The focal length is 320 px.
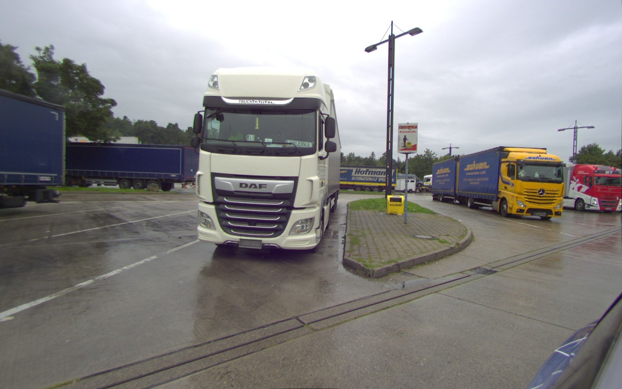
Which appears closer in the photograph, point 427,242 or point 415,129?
point 427,242

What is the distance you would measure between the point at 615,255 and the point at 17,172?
57.9 ft

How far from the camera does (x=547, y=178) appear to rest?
664 inches

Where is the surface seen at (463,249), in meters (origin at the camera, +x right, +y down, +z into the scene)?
(3.94, 1.41, 8.11)

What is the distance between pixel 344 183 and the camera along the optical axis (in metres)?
47.9

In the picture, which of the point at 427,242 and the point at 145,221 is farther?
the point at 145,221

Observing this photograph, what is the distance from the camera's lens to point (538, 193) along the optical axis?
56.3ft

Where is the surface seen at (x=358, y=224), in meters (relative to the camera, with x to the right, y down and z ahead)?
(1.75, 1.10, 10.81)

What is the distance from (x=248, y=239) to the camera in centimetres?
619

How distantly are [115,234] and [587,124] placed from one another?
169 feet

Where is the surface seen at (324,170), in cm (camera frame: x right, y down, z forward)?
(38, -43, 693)

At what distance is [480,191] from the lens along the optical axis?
22354mm

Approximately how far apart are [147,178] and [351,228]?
78.6ft

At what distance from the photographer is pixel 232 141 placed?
629 centimetres

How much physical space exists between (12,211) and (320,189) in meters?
12.4

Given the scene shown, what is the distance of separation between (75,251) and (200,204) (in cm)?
267

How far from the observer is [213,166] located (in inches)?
247

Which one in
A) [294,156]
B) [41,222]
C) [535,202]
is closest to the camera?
[294,156]

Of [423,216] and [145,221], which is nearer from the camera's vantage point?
[145,221]

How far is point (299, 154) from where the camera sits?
239 inches

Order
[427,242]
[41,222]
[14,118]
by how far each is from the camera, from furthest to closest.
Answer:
1. [14,118]
2. [41,222]
3. [427,242]

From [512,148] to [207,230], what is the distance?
19.0 m

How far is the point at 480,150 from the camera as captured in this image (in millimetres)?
22538
